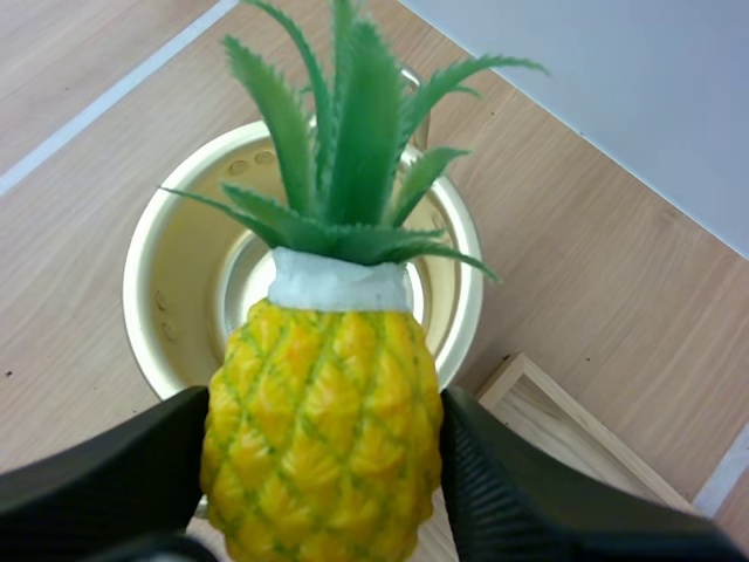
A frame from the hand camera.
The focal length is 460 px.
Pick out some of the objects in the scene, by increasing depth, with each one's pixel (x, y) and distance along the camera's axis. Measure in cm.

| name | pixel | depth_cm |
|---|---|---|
| metal pot | [193, 275] | 24.6 |
| wooden tray | [520, 395] | 25.2 |

